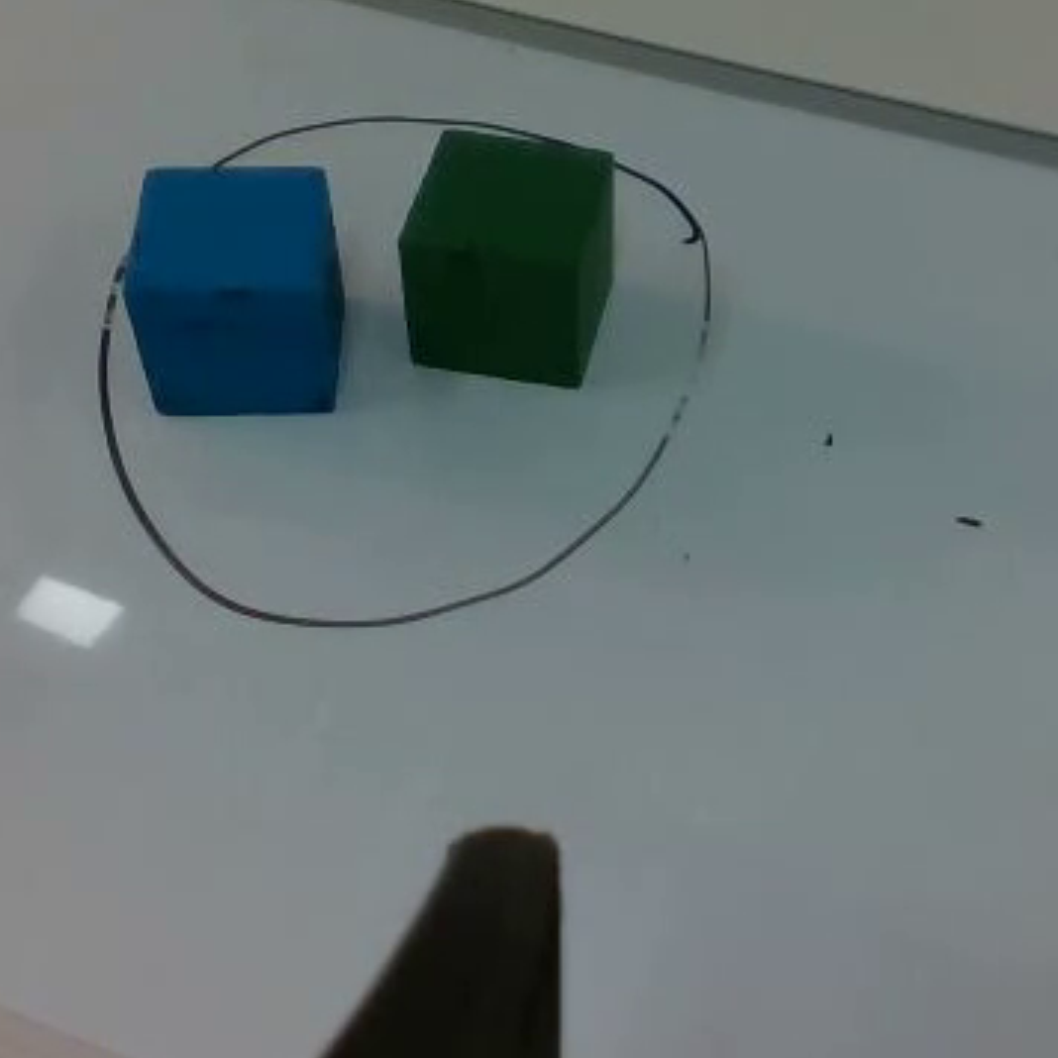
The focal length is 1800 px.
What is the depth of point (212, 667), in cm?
44.9
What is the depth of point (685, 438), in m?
0.498
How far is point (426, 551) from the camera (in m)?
0.472
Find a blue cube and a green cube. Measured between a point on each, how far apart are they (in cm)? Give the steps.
Blue cube: pixel (239, 292), depth ≈ 46.4 cm
Green cube: pixel (509, 257), depth ≈ 47.3 cm
Gap in the image plane ≈ 7.0 cm
Depth gap = 47.3 − 46.4 = 0.9 cm
Total distance = √(gap in the image plane² + depth gap²) = √(7.0² + 0.9²) = 7.1 cm
